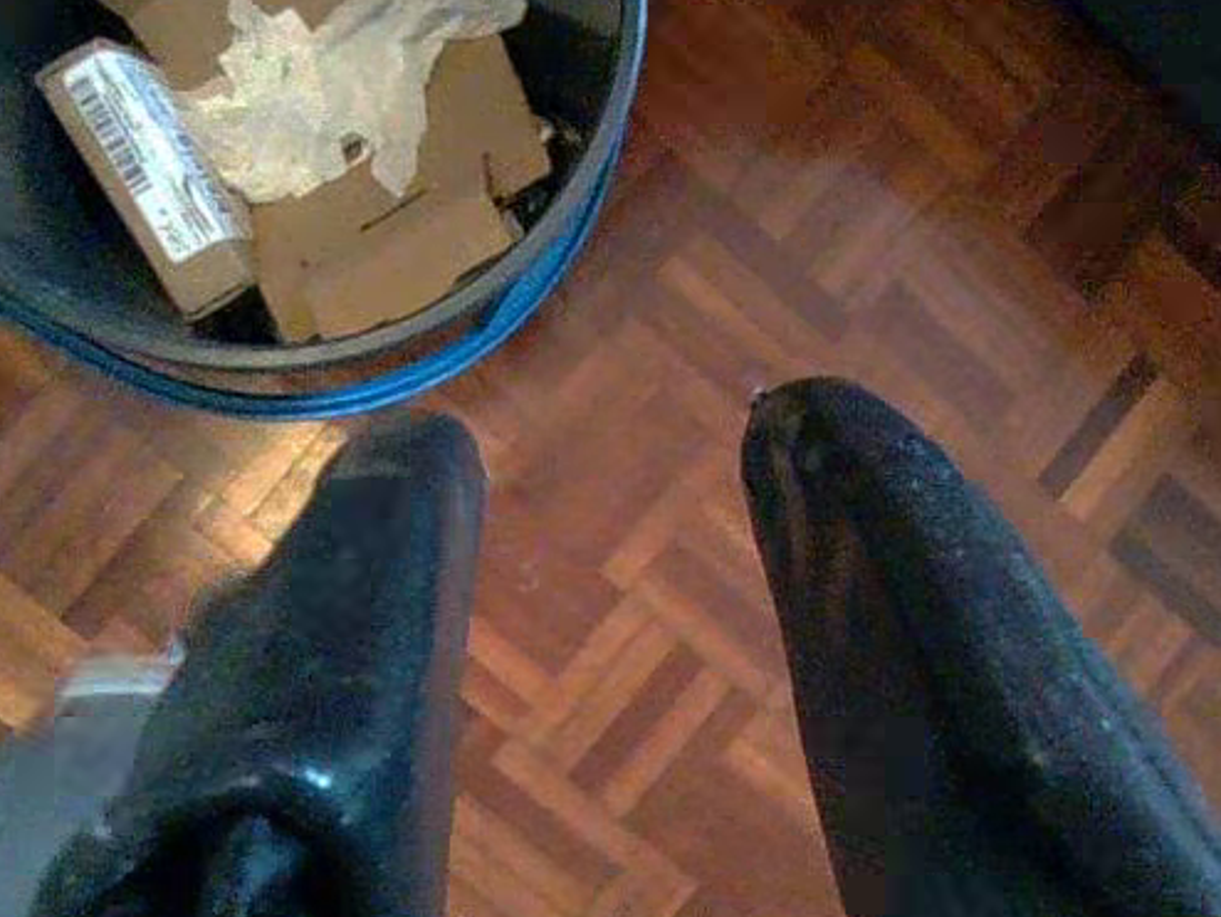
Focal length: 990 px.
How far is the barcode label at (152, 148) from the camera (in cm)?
42.8
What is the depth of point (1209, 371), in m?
0.674
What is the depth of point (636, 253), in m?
0.644
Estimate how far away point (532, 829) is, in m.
0.674
